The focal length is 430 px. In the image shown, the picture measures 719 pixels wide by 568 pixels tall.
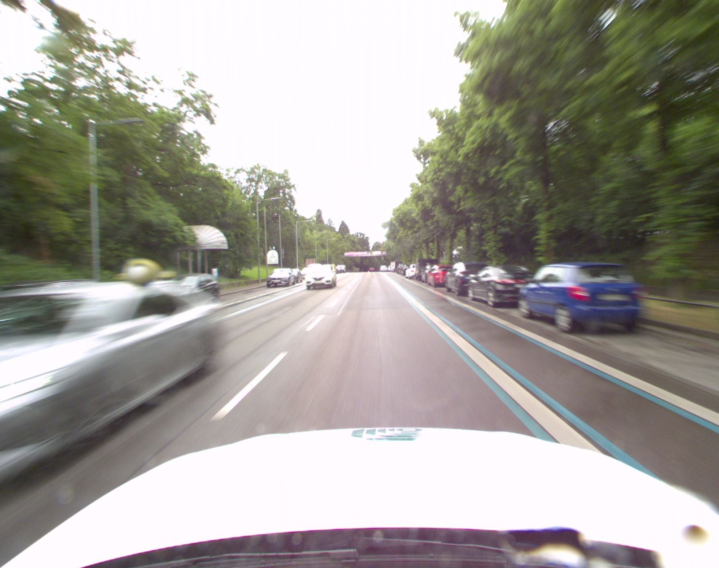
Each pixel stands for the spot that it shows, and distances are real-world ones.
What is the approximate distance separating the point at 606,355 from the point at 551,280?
137 inches

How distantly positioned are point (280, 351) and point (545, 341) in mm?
4943

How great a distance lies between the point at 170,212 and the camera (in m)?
27.5

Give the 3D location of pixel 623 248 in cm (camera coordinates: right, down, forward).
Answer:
(1449, -193, 2305)

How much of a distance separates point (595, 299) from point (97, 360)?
8564 mm

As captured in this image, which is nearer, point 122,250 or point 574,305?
point 574,305

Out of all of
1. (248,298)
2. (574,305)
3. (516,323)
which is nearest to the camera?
(574,305)

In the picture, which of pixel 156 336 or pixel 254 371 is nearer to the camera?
pixel 156 336

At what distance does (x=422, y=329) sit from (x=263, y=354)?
3.78 m

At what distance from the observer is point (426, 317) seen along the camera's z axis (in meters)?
12.1

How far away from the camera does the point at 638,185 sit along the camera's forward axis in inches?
696

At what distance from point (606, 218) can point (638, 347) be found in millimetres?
16872

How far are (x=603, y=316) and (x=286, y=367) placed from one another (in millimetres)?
6388

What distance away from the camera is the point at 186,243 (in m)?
27.2

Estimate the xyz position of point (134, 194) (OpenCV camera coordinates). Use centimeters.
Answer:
(-1303, -514, 2581)

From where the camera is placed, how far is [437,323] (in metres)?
10.9

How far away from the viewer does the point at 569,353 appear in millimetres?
7000

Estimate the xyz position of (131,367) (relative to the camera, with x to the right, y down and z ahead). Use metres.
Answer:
(-2.30, 0.82, 4.58)

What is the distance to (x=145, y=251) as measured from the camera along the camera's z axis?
26504mm

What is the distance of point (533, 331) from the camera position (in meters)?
9.28

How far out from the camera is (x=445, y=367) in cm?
638

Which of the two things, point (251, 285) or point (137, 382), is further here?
point (251, 285)

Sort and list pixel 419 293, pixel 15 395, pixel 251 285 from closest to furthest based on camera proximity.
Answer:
pixel 15 395
pixel 419 293
pixel 251 285
